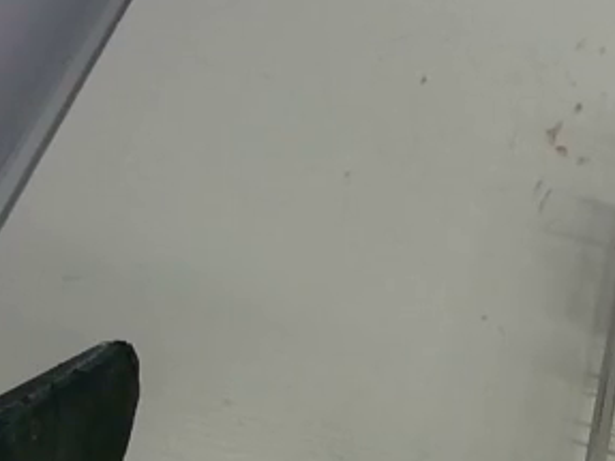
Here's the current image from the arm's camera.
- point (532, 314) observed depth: 484 millimetres.
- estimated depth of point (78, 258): 500 millimetres.
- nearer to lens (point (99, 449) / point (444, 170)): Point (99, 449).
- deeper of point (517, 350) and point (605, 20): Point (605, 20).
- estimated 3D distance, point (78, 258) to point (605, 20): 391 millimetres.
